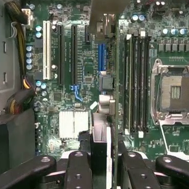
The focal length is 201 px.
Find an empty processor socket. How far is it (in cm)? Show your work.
Location: (176, 91)
Edge pixels: (174, 122), (176, 64)
Apparent span = sqrt((176 - 174)^2 + (122 - 64)^2) = 58 px
Real span: about 8.8 cm
Distance = focal length * real span / apparent span = 201 * 8.8 / 58 = 30.5 cm
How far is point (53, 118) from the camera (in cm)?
31.2
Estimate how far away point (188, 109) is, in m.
0.311
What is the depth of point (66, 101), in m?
0.311
